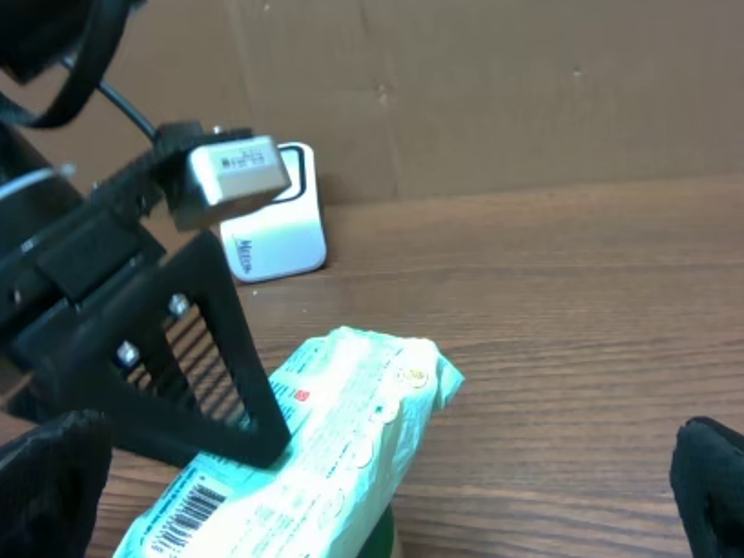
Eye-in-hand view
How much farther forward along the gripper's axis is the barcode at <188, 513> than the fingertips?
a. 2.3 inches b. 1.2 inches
a
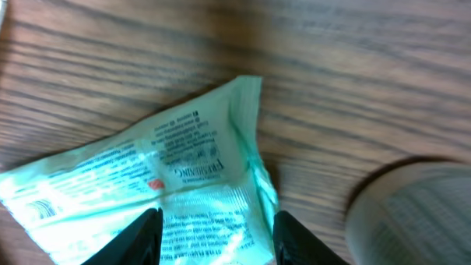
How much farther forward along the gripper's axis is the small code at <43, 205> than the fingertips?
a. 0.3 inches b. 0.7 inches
b
